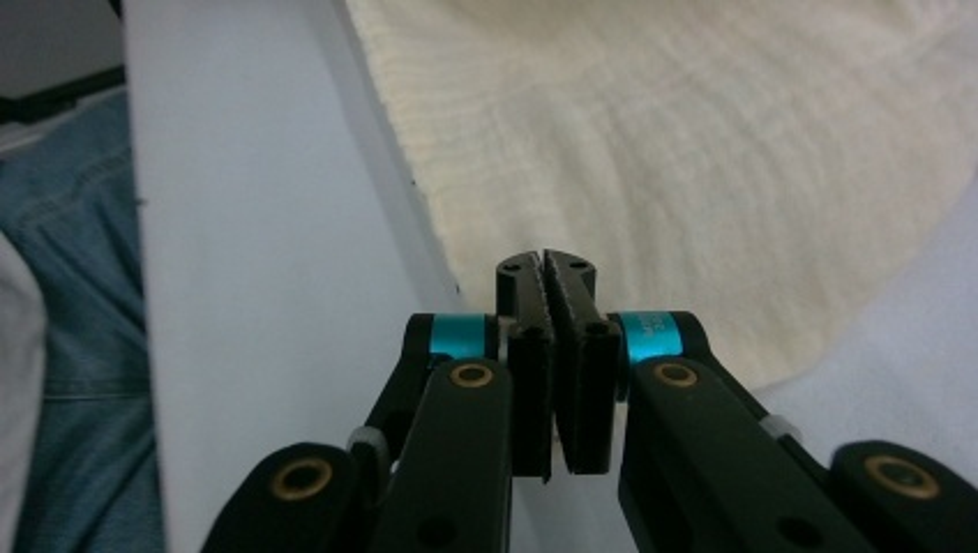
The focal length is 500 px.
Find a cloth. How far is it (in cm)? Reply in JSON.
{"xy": [718, 150], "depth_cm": 14.1}
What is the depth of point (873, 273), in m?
0.118
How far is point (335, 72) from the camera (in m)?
0.181
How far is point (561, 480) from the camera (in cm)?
10.1
